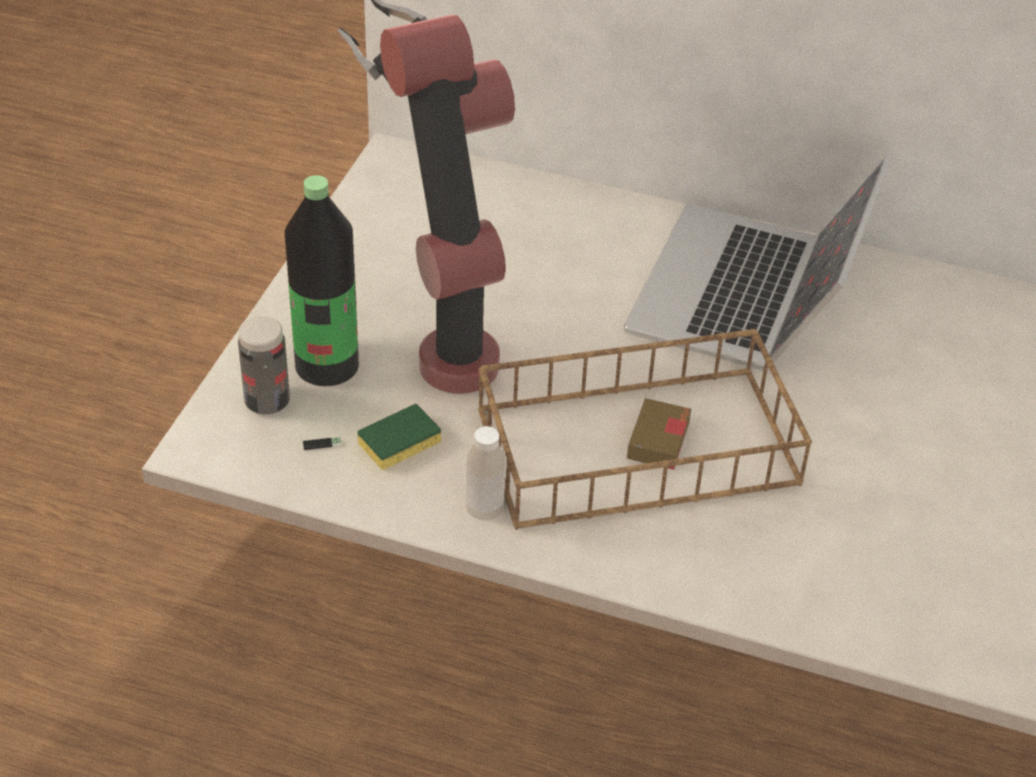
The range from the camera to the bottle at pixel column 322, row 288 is 2.2 meters.
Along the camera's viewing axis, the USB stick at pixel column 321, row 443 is 2.2 meters out.
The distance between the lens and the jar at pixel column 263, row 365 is 2.2 meters.
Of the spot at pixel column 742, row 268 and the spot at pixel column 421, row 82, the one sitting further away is the spot at pixel column 742, row 268.
